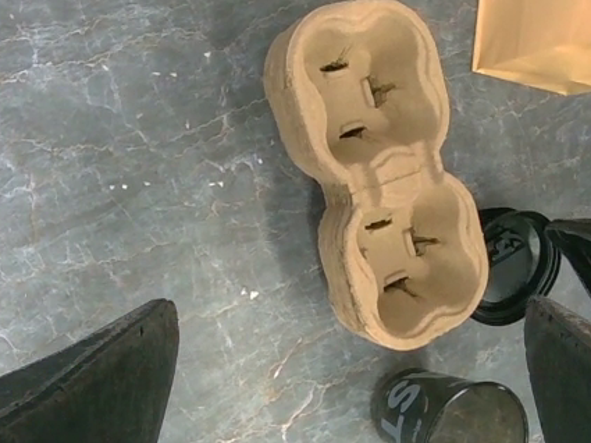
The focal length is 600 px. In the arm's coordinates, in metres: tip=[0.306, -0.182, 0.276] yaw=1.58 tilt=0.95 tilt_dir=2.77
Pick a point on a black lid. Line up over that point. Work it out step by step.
Black lid: at (520, 251)
Going straight down, the gripper lands at: (157, 252)
Error right in the picture ≈ 0.276 m
Error up in the picture ≈ -0.007 m
Picture right, in the arm's axes = (cos(yaw), sin(yaw)) = (cos(1.58), sin(1.58)) = (-0.009, 1.000)
Picture up, in the arm's axes = (-sin(yaw), cos(yaw)) = (-1.000, -0.009)
Move = error right × picture right + error up × picture up = 0.276 × (-0.009, 1.000) + (-0.007) × (-1.000, -0.009) = (0.005, 0.276) m
New position = tip + move = (0.306, -0.182) + (0.005, 0.276) = (0.311, 0.094) m
Distance to move = √(0.005² + 0.276²) = 0.276 m
Lined up already (within 0.02 m)? 0.276 ≥ 0.02, so no
